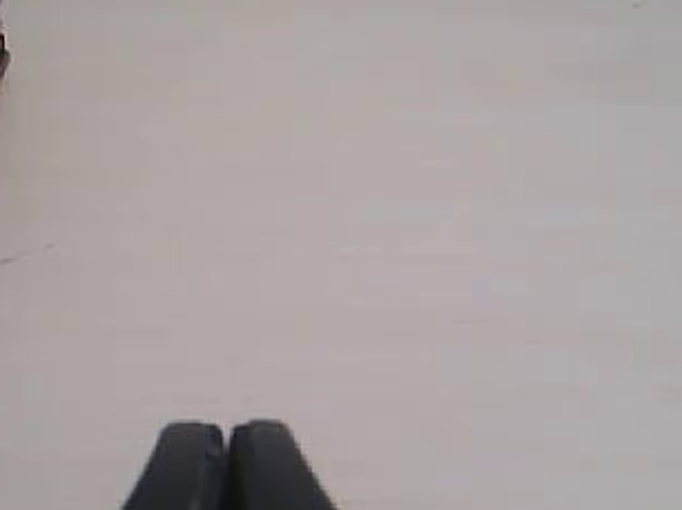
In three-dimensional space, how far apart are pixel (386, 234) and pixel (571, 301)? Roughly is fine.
Estimated: 8 centimetres.

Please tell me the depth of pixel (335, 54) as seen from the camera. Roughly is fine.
Roughly 63 centimetres from the viewpoint.

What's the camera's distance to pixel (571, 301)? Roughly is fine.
Estimated at 46 centimetres.

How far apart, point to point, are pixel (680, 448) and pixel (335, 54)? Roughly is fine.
~31 centimetres

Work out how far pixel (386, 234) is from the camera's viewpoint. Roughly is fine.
Somewhere near 49 centimetres.

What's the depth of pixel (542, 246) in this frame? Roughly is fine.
49 centimetres or so.

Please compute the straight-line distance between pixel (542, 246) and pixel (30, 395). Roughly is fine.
The distance is about 23 centimetres.

